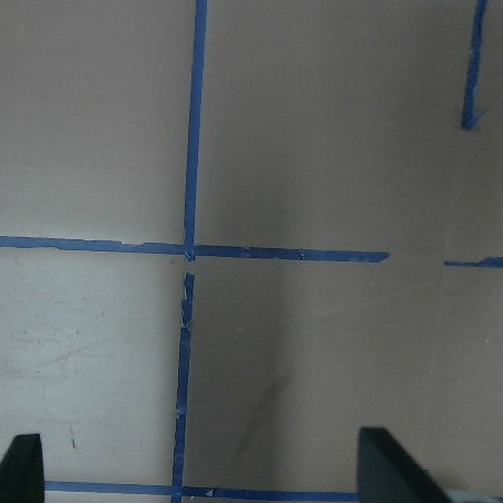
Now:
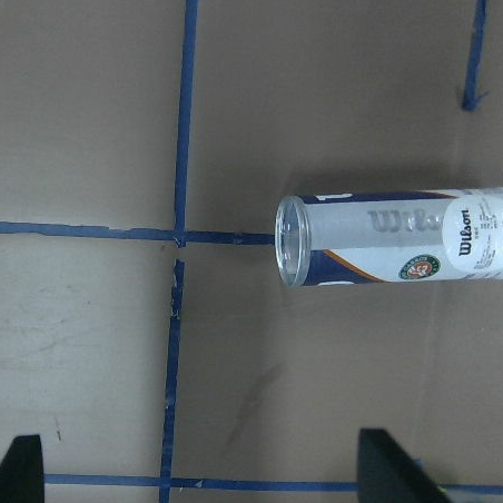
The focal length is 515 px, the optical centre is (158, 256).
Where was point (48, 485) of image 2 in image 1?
[61, 492]
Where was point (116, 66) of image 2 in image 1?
[129, 89]
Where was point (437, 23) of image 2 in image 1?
[437, 46]
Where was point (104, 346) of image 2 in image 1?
[117, 357]
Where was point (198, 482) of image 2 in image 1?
[209, 491]
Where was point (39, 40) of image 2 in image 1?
[57, 66]
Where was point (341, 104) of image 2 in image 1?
[344, 123]
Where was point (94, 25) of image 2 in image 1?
[108, 51]
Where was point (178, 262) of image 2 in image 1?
[188, 275]
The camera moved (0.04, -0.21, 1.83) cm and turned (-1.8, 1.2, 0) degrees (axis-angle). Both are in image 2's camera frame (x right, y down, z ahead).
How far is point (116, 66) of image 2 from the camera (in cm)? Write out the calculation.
Same point in image 1: (129, 89)
Lens distortion: small
Without the rotation = (129, 89) rotated by (1.8, -1.2, 0) degrees = (118, 71)
Disparity in y = 71 - 66 = 5 px, too small to triangulate
Depth ≈ 43.2 cm
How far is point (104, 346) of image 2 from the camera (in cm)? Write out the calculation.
Same point in image 1: (117, 357)
Lens distortion: small
Without the rotation = (117, 357) rotated by (1.8, -1.2, 0) degrees = (106, 340)
Disparity in y = 340 - 346 = -6 px, too small to triangulate
Depth ≈ 47.2 cm
